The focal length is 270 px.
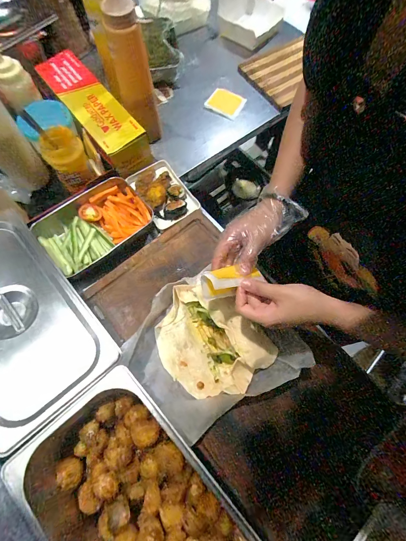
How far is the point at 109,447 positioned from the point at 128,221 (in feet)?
1.364

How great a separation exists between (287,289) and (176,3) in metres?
0.937

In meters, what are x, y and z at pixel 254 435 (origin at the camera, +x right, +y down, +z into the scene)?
(0.084, 0.268, 0.431)

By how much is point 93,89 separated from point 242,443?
78.1 cm

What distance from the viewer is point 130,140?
1.836 feet

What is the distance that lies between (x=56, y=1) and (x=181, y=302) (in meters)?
0.832

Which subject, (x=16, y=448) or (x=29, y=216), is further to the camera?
(x=29, y=216)

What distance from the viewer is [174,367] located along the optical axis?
0.459 meters

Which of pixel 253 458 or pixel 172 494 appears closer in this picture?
pixel 172 494

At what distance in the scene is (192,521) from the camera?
1.109ft

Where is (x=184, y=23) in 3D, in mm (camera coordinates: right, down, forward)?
(-56, -740, 796)

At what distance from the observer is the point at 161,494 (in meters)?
0.355

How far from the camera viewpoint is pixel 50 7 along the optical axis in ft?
2.271

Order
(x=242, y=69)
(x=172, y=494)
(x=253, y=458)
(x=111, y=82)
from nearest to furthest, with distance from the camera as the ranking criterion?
(x=172, y=494) → (x=253, y=458) → (x=111, y=82) → (x=242, y=69)

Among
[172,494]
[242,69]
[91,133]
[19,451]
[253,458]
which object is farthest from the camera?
[242,69]

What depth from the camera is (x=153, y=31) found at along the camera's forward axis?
2.381ft

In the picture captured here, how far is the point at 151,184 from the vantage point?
61.6 centimetres

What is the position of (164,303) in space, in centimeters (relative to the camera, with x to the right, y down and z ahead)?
(-7.1, 6.1, 49.0)

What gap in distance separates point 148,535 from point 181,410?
0.476ft

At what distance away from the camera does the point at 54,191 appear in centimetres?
59.8

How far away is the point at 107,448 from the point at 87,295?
0.254m

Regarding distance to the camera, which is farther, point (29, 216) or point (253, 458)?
point (29, 216)

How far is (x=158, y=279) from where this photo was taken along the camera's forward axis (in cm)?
52.8
